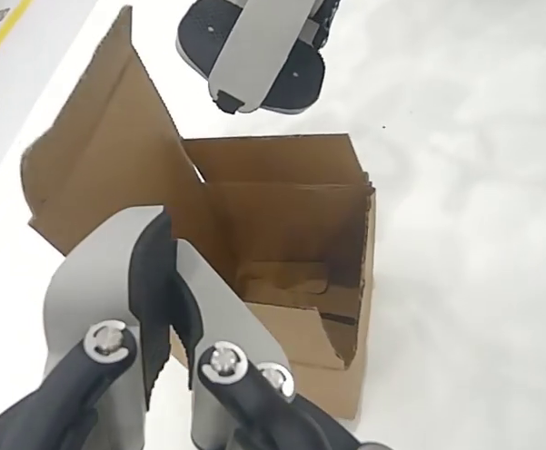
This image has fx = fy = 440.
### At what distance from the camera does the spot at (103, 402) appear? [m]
~0.073 m

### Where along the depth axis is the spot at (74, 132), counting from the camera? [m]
~0.122 m

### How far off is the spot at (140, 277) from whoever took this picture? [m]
~0.094 m

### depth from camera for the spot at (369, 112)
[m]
~0.335 m

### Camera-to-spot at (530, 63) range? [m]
~0.333 m

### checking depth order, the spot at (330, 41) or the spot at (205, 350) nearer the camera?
The spot at (205, 350)

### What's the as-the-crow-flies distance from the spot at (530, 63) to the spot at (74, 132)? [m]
~0.321 m

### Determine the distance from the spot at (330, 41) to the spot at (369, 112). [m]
~0.093 m

